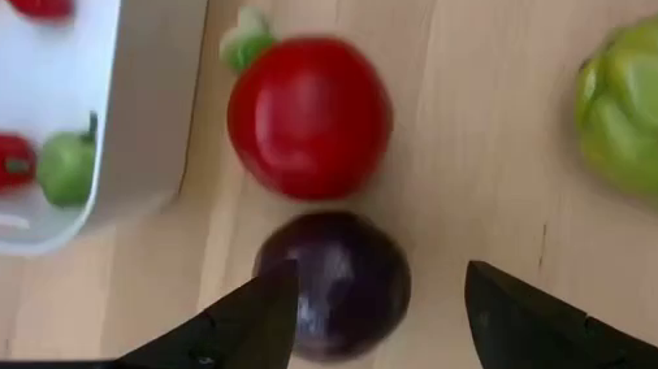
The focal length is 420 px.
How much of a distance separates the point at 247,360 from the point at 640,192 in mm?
184

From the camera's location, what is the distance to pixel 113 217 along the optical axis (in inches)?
6.34

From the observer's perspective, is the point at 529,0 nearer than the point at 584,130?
No

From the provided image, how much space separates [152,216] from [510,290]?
18.7 cm

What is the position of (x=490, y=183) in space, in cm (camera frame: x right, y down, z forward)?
(8.1, 0.0, 20.8)

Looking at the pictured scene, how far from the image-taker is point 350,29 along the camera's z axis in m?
0.214

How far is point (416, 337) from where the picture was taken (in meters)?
0.210

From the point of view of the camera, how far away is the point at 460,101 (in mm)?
210

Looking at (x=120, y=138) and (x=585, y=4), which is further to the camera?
(x=585, y=4)

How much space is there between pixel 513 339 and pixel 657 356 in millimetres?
25

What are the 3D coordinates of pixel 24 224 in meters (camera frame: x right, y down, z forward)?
(-0.125, 0.017, 0.177)

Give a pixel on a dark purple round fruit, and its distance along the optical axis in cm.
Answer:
(343, 283), 16.4 cm

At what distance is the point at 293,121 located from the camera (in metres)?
0.156

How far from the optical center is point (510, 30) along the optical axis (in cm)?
20.8

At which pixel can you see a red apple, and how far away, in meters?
(307,118), 0.156 meters

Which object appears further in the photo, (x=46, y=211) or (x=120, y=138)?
(x=46, y=211)

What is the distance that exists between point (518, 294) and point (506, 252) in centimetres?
13.7

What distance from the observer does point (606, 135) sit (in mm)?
165

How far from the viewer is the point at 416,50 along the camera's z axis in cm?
21.2
